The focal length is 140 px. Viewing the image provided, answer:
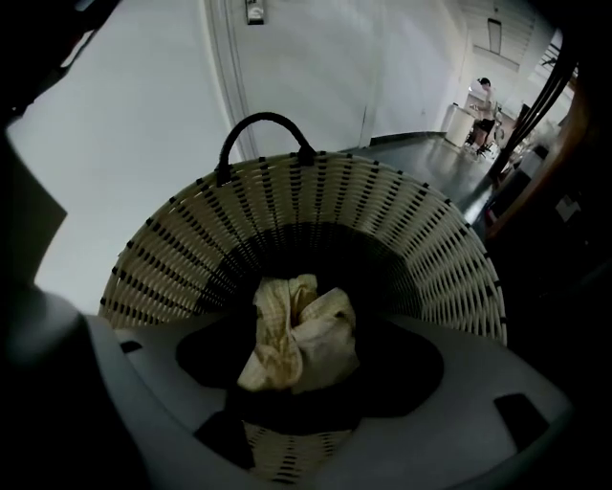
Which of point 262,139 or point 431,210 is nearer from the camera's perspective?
point 431,210

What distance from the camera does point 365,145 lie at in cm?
110.7

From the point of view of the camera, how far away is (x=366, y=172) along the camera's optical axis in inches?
7.91

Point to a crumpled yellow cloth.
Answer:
[296,335]

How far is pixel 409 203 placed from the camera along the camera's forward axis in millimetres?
197

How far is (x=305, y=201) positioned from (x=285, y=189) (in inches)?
1.60

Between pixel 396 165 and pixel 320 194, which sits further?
pixel 396 165

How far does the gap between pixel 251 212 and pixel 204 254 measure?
102 mm

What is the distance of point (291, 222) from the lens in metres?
0.268

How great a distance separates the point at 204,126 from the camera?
0.452m

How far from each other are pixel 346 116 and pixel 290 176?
102.9 centimetres

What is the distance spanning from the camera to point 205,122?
0.443 m

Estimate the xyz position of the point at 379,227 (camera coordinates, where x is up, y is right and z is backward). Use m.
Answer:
(0.024, 0.135, -0.252)

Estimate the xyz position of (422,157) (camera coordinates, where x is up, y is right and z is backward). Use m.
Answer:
(0.848, 1.181, -1.119)

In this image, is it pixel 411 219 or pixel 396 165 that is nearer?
pixel 411 219

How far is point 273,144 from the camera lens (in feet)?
2.345

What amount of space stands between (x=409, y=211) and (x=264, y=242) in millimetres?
266

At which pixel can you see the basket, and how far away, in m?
(403, 221), 0.219 m

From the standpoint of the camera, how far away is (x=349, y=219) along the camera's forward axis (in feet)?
0.875
